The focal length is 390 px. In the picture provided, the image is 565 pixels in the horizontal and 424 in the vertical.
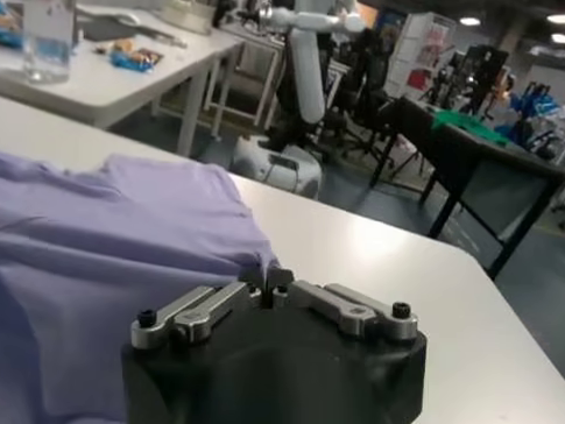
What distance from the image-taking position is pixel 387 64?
3789mm

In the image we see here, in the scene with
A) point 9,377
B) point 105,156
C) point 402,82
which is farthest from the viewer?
point 402,82

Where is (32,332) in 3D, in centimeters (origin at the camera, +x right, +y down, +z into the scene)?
(-15.4, 7.4, 23.1)

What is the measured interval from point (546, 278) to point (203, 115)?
10.044ft

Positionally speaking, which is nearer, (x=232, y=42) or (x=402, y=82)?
(x=232, y=42)

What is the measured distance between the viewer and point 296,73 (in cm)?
210.2

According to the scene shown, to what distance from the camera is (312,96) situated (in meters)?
2.142

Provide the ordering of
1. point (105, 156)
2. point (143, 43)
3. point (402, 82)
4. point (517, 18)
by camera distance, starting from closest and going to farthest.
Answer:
point (105, 156), point (143, 43), point (402, 82), point (517, 18)

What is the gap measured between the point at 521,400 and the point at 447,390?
0.246 feet

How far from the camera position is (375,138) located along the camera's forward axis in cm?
391.7

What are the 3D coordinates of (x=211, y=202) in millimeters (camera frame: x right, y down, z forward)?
(-82, -11, 444)

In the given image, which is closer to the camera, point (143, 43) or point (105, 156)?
point (105, 156)

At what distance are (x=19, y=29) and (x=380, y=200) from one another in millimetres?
2623

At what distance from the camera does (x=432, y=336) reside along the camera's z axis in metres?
0.367

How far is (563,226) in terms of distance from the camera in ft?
13.783

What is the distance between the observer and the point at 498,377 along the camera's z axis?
1.128 ft

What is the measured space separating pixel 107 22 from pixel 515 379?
1507mm

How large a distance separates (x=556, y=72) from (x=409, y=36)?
303.6cm

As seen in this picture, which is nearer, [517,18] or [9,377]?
[9,377]

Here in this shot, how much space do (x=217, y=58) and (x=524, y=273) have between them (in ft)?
8.279

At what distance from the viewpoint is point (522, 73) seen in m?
6.128

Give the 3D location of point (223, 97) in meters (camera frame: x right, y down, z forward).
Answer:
(-0.485, -0.929, 3.128)

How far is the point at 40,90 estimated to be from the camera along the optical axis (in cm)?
58.6
